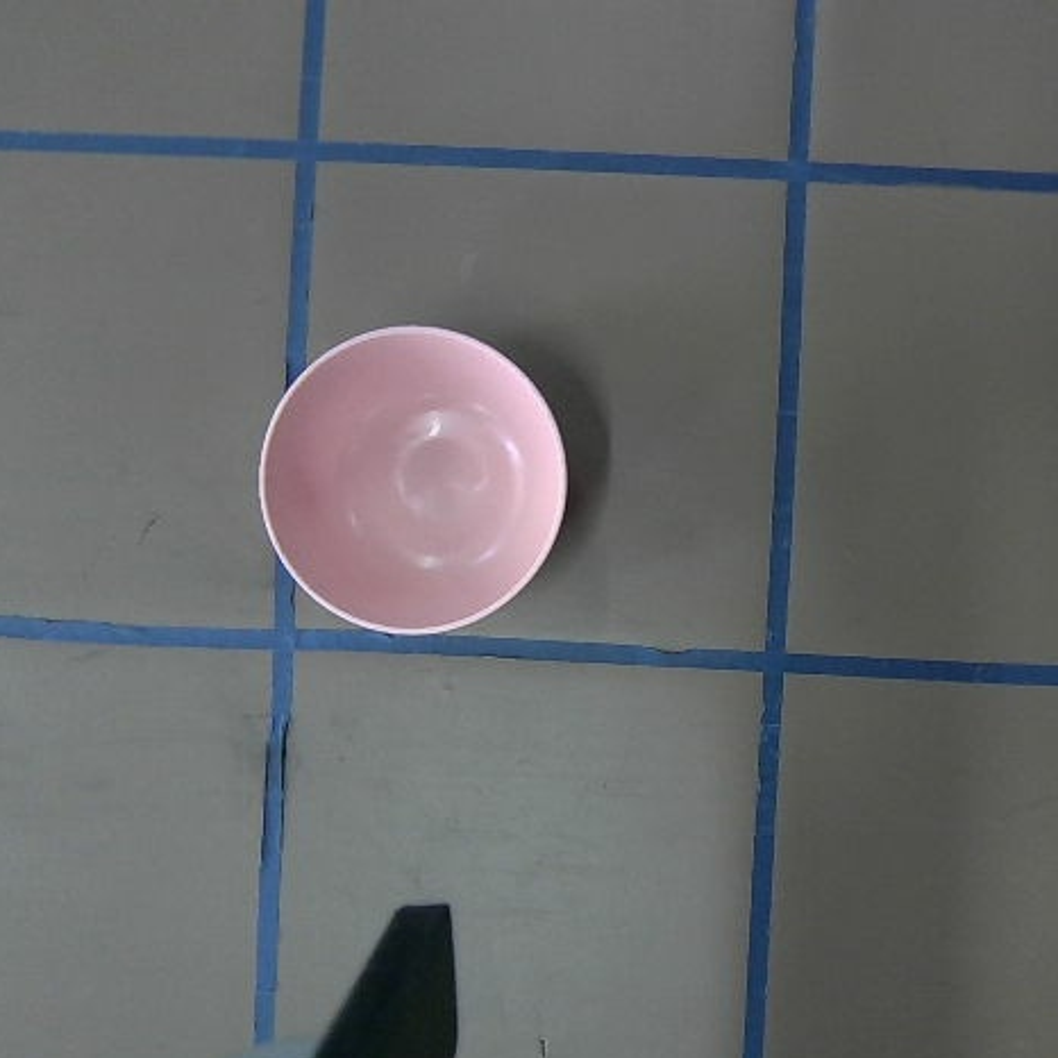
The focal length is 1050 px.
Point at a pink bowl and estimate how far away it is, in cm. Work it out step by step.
Location: (414, 471)
Opposite edges: (259, 480), (566, 480)
Apparent span = 566 - 259 = 307 px
True span: about 13.4 cm
Depth = focal length * true span / apparent span = 1050 * 13.4 / 307 = 45.8 cm
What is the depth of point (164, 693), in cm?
51.9
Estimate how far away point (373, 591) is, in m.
0.479
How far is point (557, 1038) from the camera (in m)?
0.517
